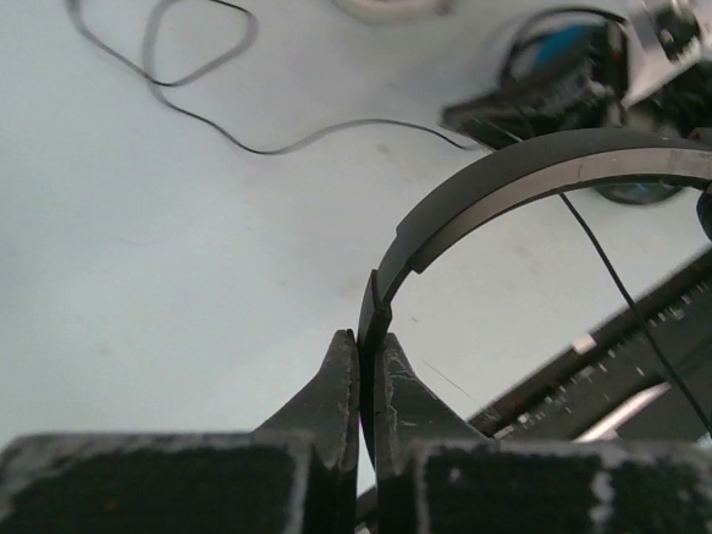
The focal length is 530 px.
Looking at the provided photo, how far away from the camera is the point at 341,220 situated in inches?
20.51

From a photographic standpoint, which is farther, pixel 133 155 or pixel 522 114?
pixel 133 155

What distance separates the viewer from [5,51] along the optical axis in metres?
0.536

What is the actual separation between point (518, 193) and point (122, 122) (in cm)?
51.0

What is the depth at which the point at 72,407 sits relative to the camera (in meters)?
0.477

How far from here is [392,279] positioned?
12.2 centimetres

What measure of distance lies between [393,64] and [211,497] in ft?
1.876

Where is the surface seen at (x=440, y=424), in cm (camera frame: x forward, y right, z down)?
(8.2, 1.3, 2.5)

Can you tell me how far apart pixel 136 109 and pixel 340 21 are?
229 millimetres

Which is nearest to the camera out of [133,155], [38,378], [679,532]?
[679,532]

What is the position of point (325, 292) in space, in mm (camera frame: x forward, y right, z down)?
(507, -29, 25)

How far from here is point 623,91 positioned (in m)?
0.325

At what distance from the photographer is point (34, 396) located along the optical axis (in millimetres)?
477

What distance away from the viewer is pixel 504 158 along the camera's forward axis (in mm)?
119

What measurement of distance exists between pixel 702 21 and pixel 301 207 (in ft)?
1.153

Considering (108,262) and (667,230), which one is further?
(667,230)

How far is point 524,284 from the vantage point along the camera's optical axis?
0.518 meters

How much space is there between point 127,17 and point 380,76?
266 millimetres

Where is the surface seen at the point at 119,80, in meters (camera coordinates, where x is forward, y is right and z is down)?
(0.537, -0.237, -0.187)

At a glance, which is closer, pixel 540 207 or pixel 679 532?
pixel 679 532

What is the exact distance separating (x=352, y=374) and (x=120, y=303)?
1.464ft

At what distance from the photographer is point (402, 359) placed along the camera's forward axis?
117 mm

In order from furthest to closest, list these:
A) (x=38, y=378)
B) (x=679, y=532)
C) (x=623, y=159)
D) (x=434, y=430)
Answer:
(x=38, y=378)
(x=623, y=159)
(x=434, y=430)
(x=679, y=532)
